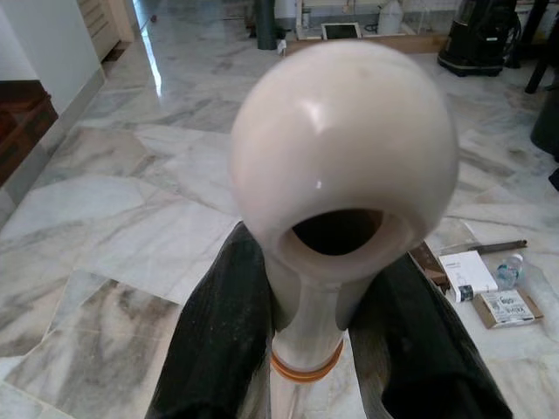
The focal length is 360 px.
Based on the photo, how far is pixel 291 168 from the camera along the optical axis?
6.9cm

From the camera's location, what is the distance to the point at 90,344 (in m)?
0.84

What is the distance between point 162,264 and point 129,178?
1.470 feet

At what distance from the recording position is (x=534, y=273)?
3.139ft

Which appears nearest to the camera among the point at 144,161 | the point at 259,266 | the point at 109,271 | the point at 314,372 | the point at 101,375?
the point at 259,266

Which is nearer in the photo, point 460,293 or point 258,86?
point 258,86

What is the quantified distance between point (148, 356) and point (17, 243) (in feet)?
1.95

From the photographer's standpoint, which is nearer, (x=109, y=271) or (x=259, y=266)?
(x=259, y=266)

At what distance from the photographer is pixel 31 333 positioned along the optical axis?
0.86m

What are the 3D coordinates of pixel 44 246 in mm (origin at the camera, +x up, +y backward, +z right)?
(-110, -1059, -713)

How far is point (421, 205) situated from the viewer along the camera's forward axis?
0.242 feet

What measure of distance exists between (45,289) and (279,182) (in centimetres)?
110.8

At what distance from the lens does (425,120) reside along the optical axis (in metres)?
0.07

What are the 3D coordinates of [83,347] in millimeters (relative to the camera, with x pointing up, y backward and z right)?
(-326, -837, -470)

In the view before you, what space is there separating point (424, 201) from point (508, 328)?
3.173 feet

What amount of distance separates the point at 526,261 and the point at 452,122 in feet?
3.69

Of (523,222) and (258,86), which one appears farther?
(523,222)

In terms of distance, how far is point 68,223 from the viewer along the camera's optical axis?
1126 millimetres

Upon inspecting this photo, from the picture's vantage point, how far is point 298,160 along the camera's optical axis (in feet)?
0.22

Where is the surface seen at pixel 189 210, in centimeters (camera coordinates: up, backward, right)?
(-0.4, -116.5, -30.6)

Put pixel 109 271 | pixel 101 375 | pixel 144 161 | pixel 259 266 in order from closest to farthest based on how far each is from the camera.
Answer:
pixel 259 266, pixel 101 375, pixel 109 271, pixel 144 161

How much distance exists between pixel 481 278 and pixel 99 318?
97.5cm

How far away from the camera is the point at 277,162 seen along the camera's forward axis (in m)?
0.07
